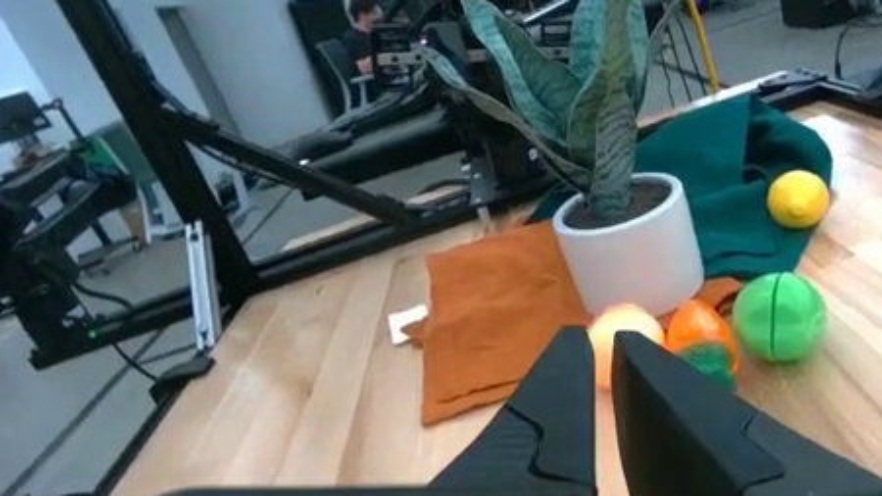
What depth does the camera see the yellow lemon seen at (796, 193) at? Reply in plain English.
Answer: In this image, the depth of the yellow lemon seen at (796, 193) is roughly 47.6 cm.
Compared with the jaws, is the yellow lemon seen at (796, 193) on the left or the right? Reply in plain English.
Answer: Aligning the TCP with the yellow lemon seen at (796, 193) requires a shift to the right.
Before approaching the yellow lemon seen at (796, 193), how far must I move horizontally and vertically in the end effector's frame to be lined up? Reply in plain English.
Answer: In gripper coordinates, pointing the fingers straight at the yellow lemon seen at (796, 193) calls for a shift of 19.1 cm to the right and 7.3 cm down.
